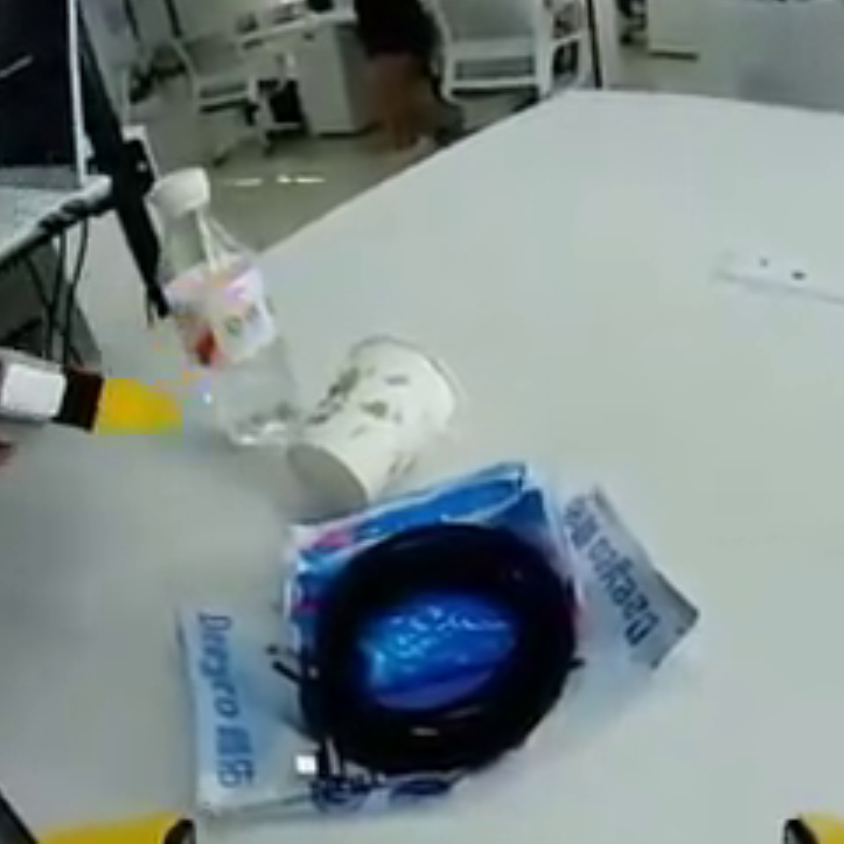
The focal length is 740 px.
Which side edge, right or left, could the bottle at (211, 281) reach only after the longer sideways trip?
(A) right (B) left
(A)
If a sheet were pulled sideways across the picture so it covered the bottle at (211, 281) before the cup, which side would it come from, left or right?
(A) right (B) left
(B)
